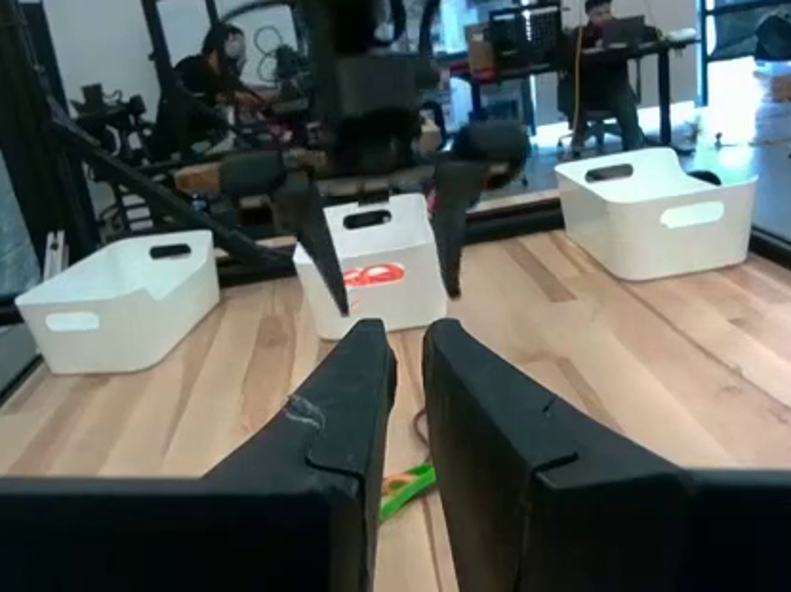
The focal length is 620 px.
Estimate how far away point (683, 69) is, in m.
3.948
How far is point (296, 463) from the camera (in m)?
0.060
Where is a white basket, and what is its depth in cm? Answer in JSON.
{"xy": [119, 307], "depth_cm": 56.6}
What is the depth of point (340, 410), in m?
0.072
